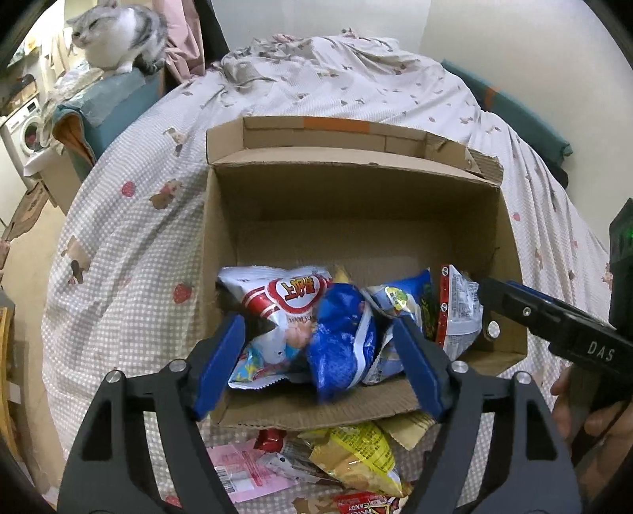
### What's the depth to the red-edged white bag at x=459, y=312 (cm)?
18.9

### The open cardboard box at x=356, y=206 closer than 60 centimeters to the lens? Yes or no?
Yes.

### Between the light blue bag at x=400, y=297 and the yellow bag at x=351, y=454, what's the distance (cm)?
13.3

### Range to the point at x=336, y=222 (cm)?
27.2

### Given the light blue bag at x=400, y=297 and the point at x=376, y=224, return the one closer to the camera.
light blue bag at x=400, y=297

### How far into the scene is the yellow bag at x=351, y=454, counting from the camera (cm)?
12.6

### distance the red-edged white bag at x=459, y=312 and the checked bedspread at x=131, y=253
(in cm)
37.3

